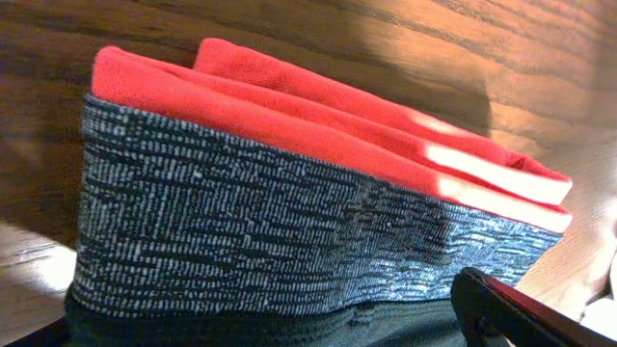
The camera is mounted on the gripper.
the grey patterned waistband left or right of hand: left
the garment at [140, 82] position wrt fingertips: left by 3.3 centimetres, then up by 6.1 centimetres, then back by 0.8 centimetres
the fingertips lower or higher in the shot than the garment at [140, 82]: lower
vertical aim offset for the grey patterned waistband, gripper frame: up by 2.8 centimetres
